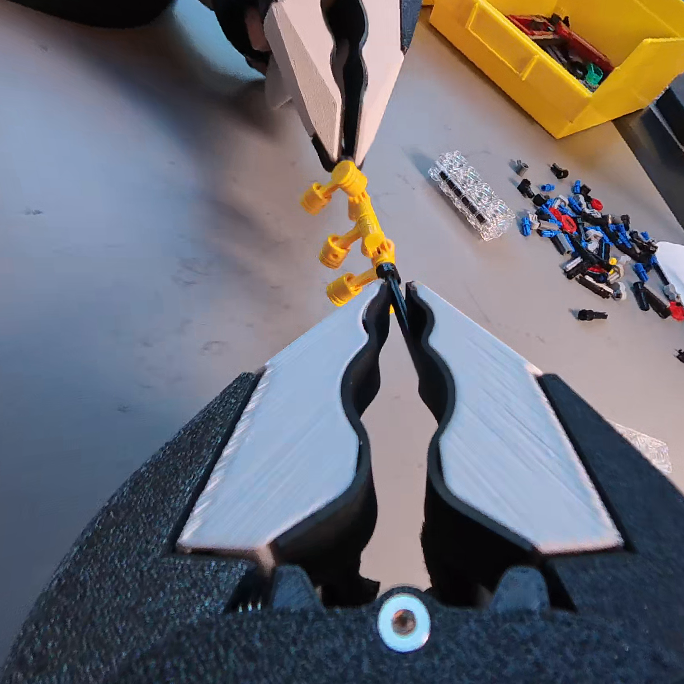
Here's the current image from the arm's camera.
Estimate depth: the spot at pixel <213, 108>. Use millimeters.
It's roughly 280 mm from the lens.
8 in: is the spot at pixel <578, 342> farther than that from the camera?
Yes
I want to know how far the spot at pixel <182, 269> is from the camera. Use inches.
Maybe 8.4 in.
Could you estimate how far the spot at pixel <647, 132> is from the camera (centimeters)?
It's about 49.6 cm away.
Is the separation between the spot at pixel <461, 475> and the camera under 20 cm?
Yes
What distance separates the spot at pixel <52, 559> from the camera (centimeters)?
14.8 cm or so.
